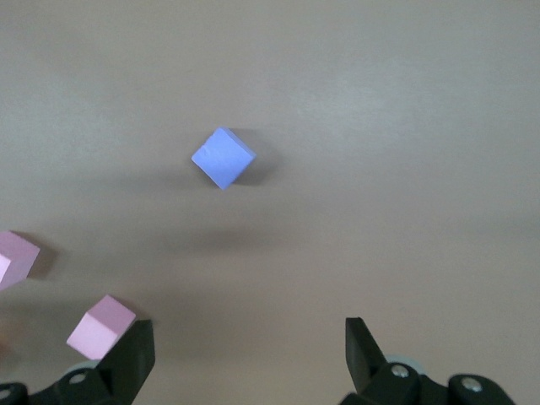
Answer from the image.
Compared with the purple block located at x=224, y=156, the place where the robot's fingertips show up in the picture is lower.
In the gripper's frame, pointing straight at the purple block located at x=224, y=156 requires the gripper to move up.
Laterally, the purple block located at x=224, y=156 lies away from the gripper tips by 1.9 in left.
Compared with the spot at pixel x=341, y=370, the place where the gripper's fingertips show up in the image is higher.
